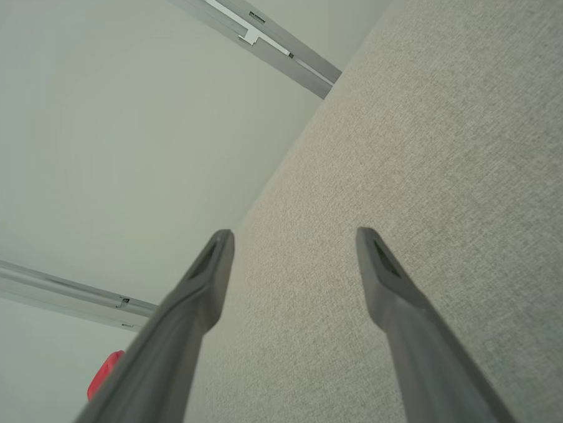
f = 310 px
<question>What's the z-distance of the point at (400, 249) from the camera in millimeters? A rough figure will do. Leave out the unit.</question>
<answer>193</answer>
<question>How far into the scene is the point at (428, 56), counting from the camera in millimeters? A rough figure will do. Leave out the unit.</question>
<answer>243</answer>
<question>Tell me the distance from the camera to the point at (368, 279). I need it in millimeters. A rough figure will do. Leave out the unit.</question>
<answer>90</answer>
